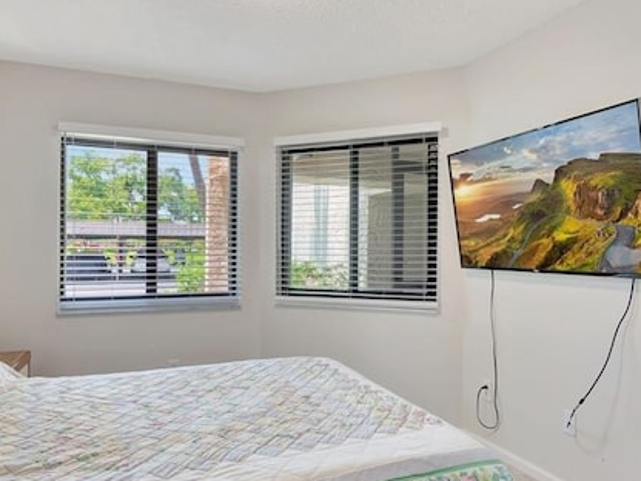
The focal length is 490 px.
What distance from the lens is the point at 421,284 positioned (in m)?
3.40

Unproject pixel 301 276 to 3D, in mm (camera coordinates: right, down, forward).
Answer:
(-140, 278, 3739)

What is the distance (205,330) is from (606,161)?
2799 mm

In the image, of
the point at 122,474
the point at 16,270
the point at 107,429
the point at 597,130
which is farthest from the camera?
the point at 16,270

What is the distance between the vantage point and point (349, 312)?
3.58m

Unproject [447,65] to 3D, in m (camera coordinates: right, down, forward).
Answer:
(0.85, -1.16, 3.27)

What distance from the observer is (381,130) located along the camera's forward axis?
136 inches

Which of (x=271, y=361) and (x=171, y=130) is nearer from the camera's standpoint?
(x=271, y=361)

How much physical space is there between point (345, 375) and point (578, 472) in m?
1.32

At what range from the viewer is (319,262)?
3693 mm

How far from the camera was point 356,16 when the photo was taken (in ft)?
8.45

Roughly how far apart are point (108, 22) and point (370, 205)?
1957 millimetres

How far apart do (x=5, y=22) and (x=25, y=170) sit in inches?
37.1

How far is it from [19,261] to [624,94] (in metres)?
3.60

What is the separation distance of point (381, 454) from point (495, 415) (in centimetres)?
189

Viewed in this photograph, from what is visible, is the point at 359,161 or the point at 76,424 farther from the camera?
the point at 359,161

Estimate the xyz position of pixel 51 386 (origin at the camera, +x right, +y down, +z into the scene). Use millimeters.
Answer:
(-1199, 654, 2236)

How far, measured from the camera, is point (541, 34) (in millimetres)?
2699

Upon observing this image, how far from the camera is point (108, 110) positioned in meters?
3.47

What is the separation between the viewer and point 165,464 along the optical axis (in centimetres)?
143

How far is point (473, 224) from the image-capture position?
2.93 metres

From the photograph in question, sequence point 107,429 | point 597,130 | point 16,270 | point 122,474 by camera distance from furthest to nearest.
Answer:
1. point 16,270
2. point 597,130
3. point 107,429
4. point 122,474

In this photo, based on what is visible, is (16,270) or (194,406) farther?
(16,270)
